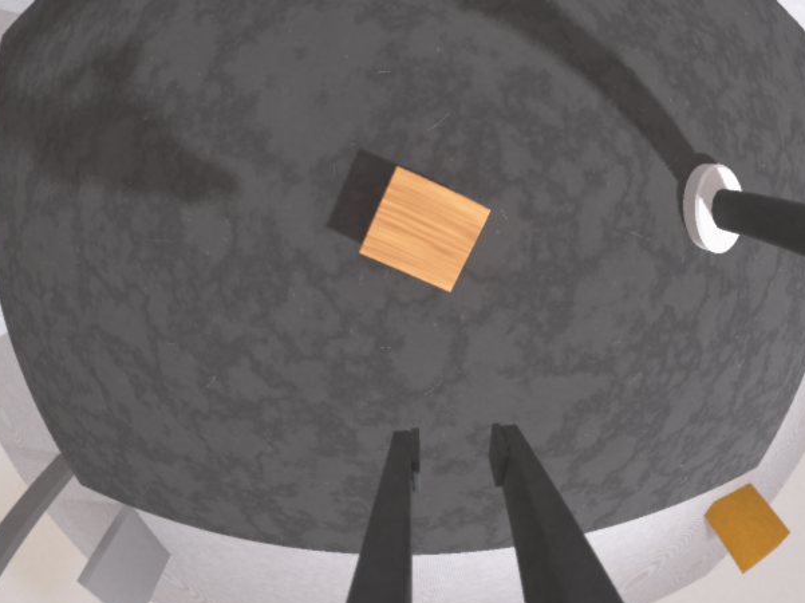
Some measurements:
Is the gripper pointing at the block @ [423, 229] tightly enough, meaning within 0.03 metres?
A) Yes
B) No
B) No

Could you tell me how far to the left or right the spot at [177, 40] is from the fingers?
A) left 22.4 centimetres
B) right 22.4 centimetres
A) left 22.4 centimetres

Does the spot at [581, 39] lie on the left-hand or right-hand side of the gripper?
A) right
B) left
A) right

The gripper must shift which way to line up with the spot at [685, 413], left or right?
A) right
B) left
A) right

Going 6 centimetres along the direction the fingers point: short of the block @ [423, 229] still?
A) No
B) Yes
B) Yes

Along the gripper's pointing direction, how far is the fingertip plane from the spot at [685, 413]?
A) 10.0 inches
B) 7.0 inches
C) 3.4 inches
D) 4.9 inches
B) 7.0 inches

